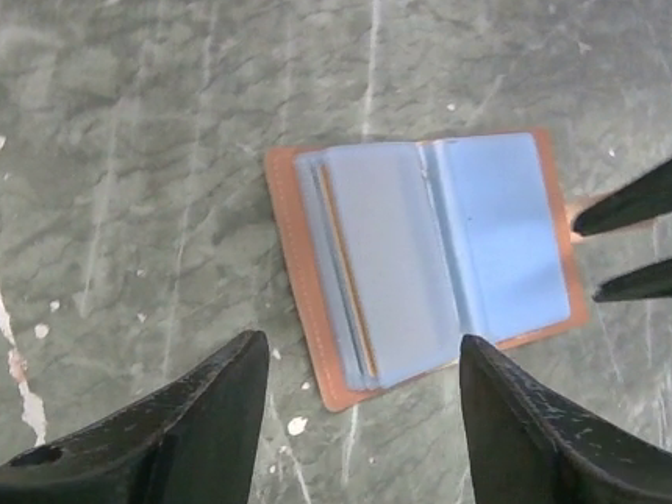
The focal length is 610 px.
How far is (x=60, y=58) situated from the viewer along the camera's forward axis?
0.692 feet

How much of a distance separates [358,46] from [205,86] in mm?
80

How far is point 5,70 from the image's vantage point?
0.20 m

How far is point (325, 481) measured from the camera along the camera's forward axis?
0.778 feet

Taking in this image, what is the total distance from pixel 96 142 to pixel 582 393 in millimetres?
269

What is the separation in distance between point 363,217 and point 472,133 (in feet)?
0.33

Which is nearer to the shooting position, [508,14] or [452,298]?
[452,298]

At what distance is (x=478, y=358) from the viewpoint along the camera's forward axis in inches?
4.93

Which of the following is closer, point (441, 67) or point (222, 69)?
point (222, 69)

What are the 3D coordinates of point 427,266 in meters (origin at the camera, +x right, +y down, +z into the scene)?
(0.040, 0.006, 0.263)

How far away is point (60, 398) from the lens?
7.64 inches

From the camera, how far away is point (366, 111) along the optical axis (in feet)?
0.91

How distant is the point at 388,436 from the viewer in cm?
25.5

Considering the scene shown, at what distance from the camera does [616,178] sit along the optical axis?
0.37 metres

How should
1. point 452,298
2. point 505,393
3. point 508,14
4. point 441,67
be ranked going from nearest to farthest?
point 505,393 → point 452,298 → point 441,67 → point 508,14

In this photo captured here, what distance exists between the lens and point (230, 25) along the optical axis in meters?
0.25

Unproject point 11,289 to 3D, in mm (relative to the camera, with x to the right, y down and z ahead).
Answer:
(-99, 12, 192)

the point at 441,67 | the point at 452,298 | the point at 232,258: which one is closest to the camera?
the point at 232,258

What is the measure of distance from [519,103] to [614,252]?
110 mm

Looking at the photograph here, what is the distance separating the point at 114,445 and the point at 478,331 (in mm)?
223

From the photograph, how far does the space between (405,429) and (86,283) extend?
0.465ft

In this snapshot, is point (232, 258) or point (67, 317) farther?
point (232, 258)

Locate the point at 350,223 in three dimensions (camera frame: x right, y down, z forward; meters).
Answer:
(0.006, -0.011, 0.242)
